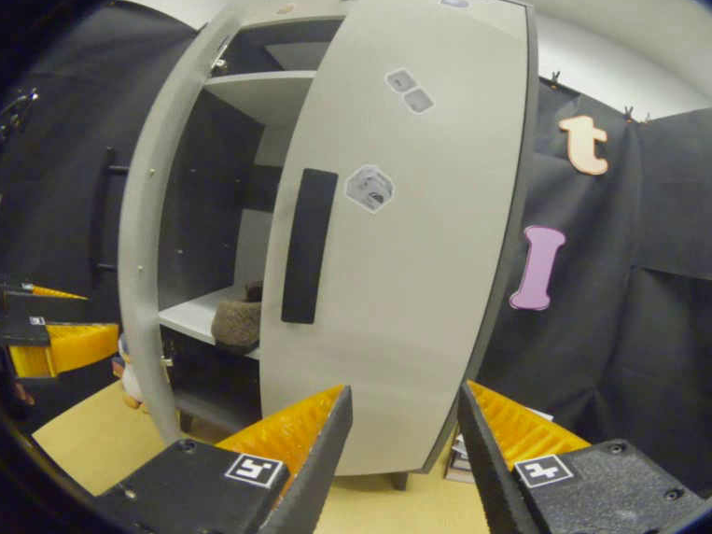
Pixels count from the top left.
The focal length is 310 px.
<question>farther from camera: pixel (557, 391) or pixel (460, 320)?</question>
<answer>Pixel (557, 391)</answer>
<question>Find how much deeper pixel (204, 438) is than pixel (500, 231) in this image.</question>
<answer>7.9in</answer>
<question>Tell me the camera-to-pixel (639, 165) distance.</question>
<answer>24.7in</answer>
